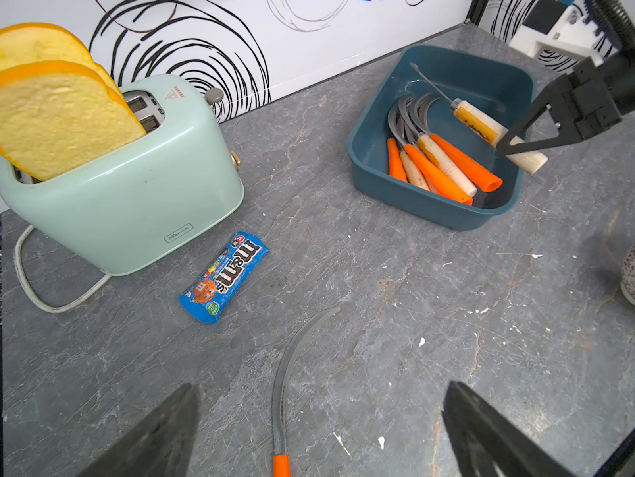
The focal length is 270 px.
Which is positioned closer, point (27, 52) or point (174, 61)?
point (27, 52)

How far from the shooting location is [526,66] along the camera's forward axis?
24.11 inches

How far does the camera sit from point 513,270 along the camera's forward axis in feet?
1.25

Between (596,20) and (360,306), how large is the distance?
364mm

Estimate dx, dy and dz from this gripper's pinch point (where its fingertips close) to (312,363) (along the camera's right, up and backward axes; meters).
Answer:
(-0.007, -0.093, -0.234)

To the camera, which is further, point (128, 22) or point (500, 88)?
point (500, 88)

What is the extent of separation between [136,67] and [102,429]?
494 millimetres

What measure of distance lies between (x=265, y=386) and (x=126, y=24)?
528 mm

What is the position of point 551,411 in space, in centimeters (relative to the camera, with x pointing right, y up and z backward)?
(26.8, -18.5, -29.9)

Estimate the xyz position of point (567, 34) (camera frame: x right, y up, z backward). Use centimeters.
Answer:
(25.8, 19.7, -27.2)

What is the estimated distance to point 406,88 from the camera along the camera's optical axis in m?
0.56

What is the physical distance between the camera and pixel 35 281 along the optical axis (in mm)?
392

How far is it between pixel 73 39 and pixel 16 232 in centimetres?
34.5

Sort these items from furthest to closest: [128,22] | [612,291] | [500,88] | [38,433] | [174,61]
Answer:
[500,88] → [174,61] → [128,22] → [612,291] → [38,433]

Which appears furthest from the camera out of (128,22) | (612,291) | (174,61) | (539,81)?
(539,81)

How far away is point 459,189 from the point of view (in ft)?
1.26

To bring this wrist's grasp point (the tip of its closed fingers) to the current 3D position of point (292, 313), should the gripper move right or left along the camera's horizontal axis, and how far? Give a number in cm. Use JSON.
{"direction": "left", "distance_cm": 3.5}

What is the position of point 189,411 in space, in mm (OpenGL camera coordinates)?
(-42, -53, -88)

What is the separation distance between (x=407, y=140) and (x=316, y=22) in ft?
0.98

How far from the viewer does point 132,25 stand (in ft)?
1.35

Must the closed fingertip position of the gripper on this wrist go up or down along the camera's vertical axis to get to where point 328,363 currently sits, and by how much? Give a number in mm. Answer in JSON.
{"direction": "down", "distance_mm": 94}

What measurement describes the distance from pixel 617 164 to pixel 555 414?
44.3 centimetres

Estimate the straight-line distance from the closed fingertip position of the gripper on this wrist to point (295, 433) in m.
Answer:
0.25

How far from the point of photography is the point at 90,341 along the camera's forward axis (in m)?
0.35

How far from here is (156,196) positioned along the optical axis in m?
0.32

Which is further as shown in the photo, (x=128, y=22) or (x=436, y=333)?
(x=128, y=22)

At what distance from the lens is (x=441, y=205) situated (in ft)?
1.19
